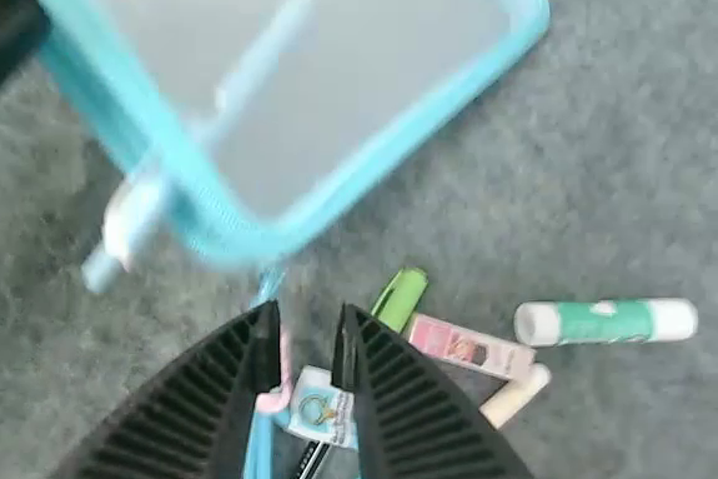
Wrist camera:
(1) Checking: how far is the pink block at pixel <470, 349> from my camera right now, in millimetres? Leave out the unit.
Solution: 253
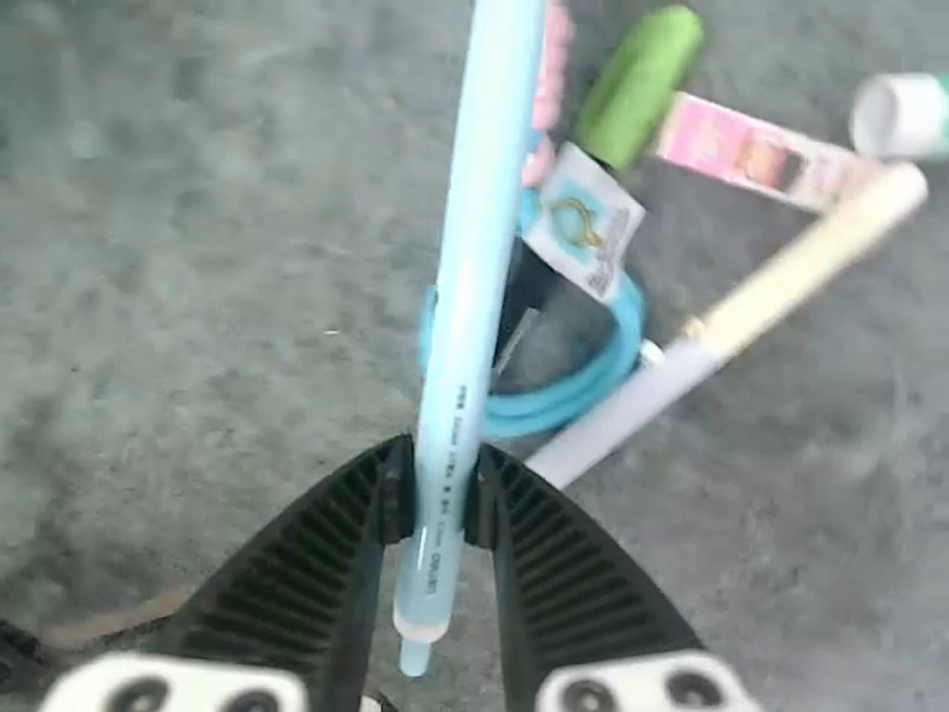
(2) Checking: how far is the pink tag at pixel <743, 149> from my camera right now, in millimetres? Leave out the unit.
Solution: 167
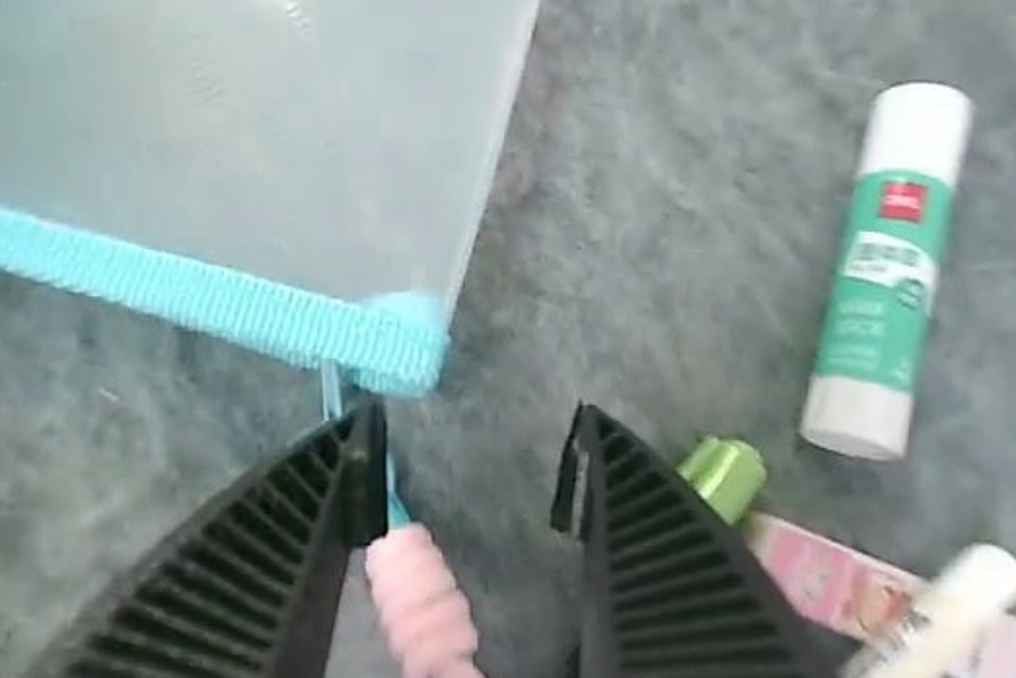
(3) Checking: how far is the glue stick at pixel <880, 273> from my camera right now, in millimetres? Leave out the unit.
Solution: 184
